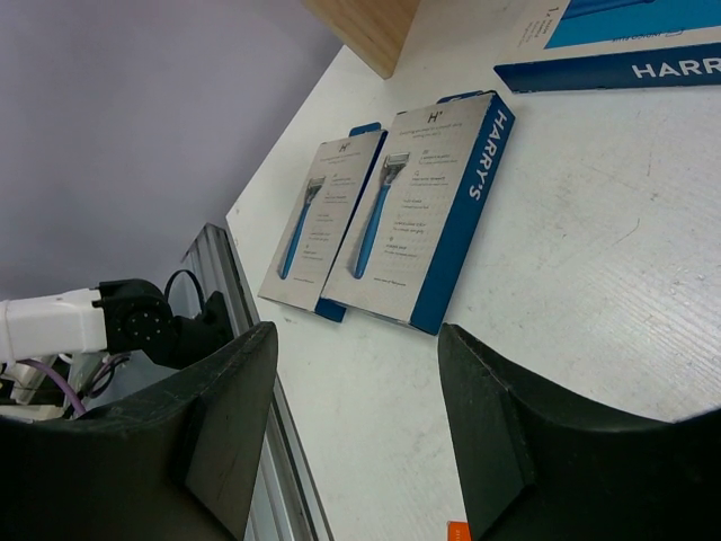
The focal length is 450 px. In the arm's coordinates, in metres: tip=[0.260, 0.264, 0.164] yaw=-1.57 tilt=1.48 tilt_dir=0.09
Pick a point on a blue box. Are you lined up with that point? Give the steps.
Blue box: at (571, 44)
Where the gripper would land if lowered straight down: (558, 415)
Gap right in the image: about 0.083 m
Gap up in the image: about 0.227 m
Image right, in the arm's axes = (cos(yaw), sin(yaw)) = (cos(-1.57), sin(-1.57)) = (0.001, -1.000)
Image up, in the arm's axes = (-sin(yaw), cos(yaw)) = (1.000, 0.001)
Move = gap right * image right + gap up * image up = 0.083 * (0.001, -1.000) + 0.227 * (1.000, 0.001) = (0.227, -0.083) m
New position = tip + move = (0.260, 0.264) + (0.227, -0.083) = (0.487, 0.181) m
Length of the move = sqrt(0.227^2 + (-0.083)^2) = 0.242 m
Lined up (within 0.02 m)? 0.242 >= 0.02, so no
